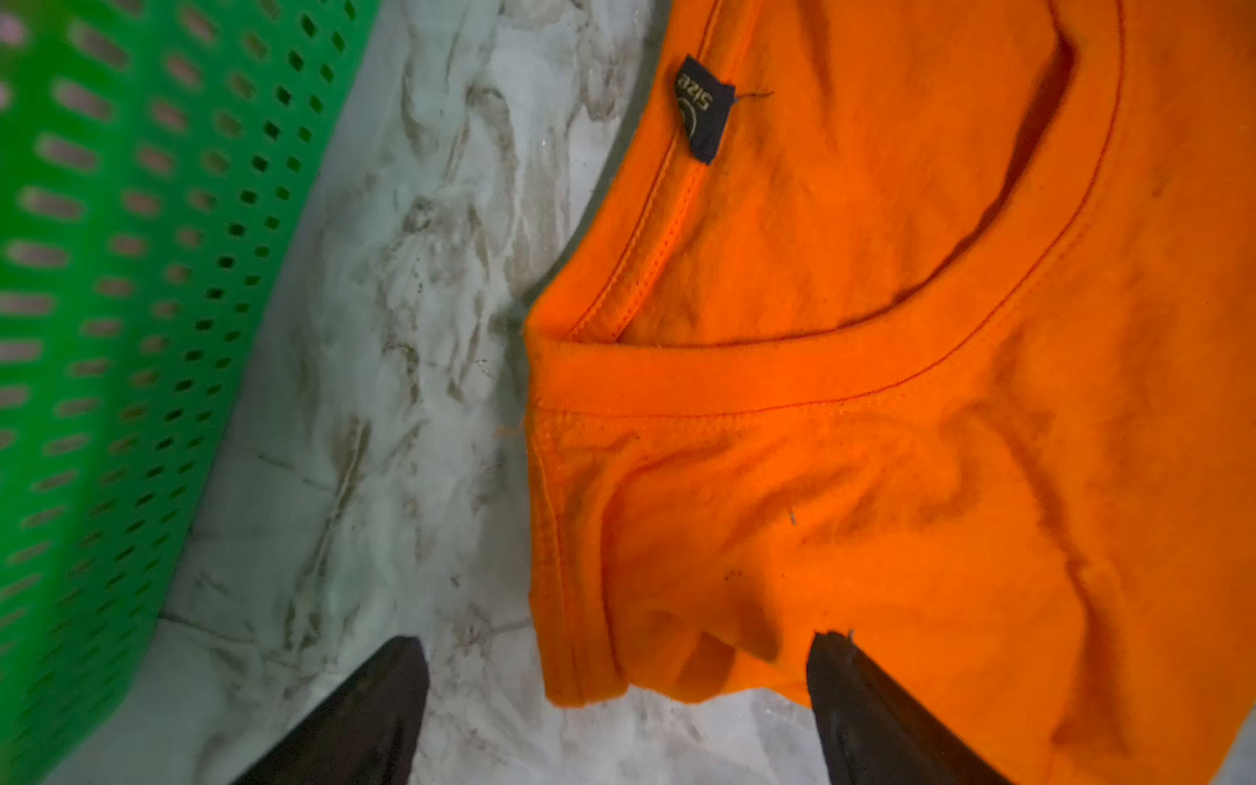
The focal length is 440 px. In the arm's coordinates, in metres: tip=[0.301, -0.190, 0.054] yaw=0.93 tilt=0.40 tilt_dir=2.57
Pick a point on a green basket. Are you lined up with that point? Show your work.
Green basket: at (172, 104)
Spot straight below the gripper: (624, 583)
Gap right in the image ≈ -0.081 m
Gap up in the image ≈ 0.102 m
Image right, in the arm's axes = (cos(yaw), sin(yaw)) = (cos(0.93), sin(0.93)) = (0.598, 0.802)
Image up, in the arm's axes = (-sin(yaw), cos(yaw)) = (-0.802, 0.598)
Move = gap right × image right + gap up × image up = -0.081 × (0.598, 0.802) + 0.102 × (-0.802, 0.598) = (-0.130, -0.004) m
Target = tip + move = (0.301, -0.190) + (-0.130, -0.004) = (0.171, -0.194) m
Length of the move = √((-0.130)² + (-0.004)²) = 0.130 m
Lined up (within 0.02 m)? 0.130 ≥ 0.02, so no
